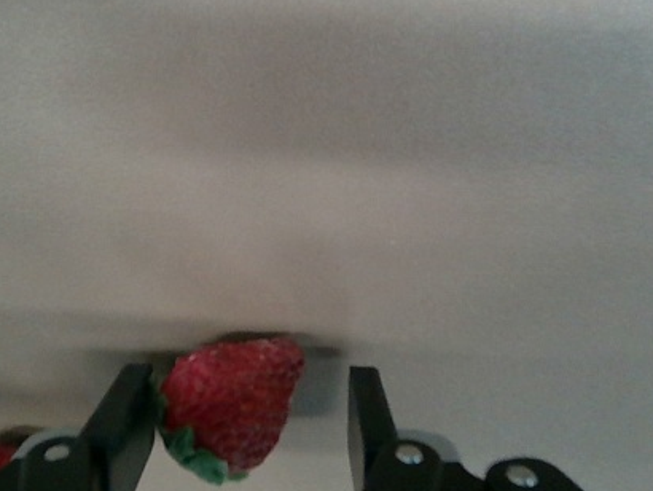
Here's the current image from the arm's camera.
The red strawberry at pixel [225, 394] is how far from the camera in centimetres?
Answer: Around 13.9 cm
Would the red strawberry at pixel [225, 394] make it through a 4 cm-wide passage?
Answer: Yes
